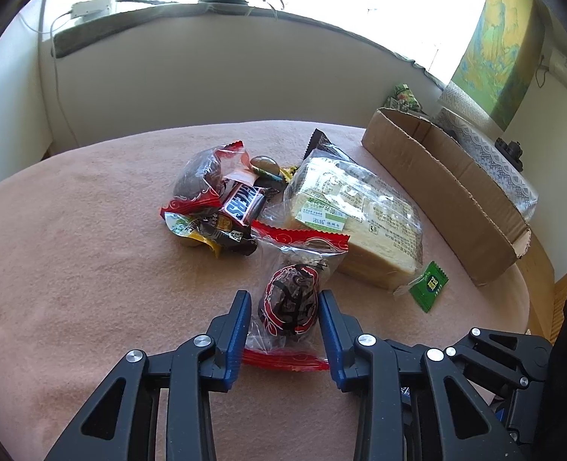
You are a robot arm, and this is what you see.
Camera-to-green candy located at 431,286 range? Tell me briefly.
=> Maybe 16.0 cm.
Need to know the nearer one: the dark round sweet located at 289,307 or the box located at 451,186. Tell me briefly.
=> the dark round sweet
What's the z-distance of the point at 374,77 from the camera? Tell me briefly.
=> Close to 67.4 cm.
The point at 429,332 closer than 11 cm to the lens?
=> No
what is distance of the point at 119,94 to the camera
Tell me briefly.
=> Around 40.6 cm.
Could you estimate how far the point at 433,153 is from the camera? Tell me briefly.
=> Looks like 33.7 cm.
Please tell me the depth of the point at 107,151 as seen from the camera. Tell me briefly.
=> Somewhere near 19.3 cm.
